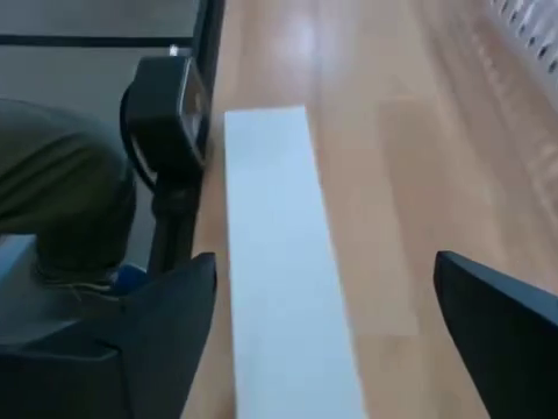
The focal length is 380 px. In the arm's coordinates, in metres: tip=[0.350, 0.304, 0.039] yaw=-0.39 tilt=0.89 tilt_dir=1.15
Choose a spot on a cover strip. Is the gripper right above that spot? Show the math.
Cover strip: at (283, 268)
Spot straight below the gripper: (319, 334)
Gap right in the image ≈ -0.019 m
Gap up in the image ≈ 0.034 m
Image right, in the arm's axes = (cos(yaw), sin(yaw)) = (cos(-0.39), sin(-0.39)) = (0.925, -0.380)
Image up, in the arm's axes = (-sin(yaw), cos(yaw)) = (0.380, 0.925)
Move = gap right × image right + gap up × image up = -0.019 × (0.925, -0.380) + 0.034 × (0.380, 0.925) = (-0.005, 0.039) m
Target = tip + move = (0.350, 0.304) + (-0.005, 0.039) = (0.345, 0.343) m
Distance to move = √((-0.005)² + 0.039²) = 0.039 m
Lined up (within 0.02 m)? 0.039 ≥ 0.02, so no
